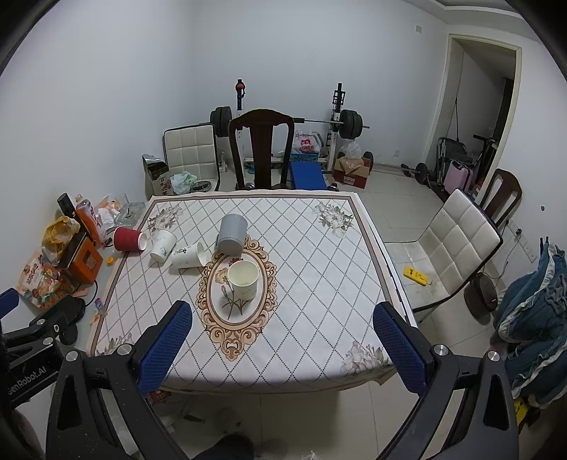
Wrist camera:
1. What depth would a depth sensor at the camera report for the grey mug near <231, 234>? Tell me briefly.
That's 61 cm.
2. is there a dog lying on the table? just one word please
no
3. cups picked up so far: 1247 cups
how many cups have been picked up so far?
1247 cups have been picked up so far.
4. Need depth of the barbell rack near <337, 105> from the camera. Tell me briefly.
I'd estimate 190 cm.
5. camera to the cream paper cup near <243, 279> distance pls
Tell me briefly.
50 cm or so.
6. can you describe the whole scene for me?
a robot with black arms is reaching over a table covered with a patterned cloth, with several cups on it. there are chairs around the table, and a barbell on a rack stands near the back wall. the room has white walls, a tiled floor and an open doorway on the right.
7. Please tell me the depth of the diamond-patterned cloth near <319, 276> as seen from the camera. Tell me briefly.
About 61 cm from the camera.
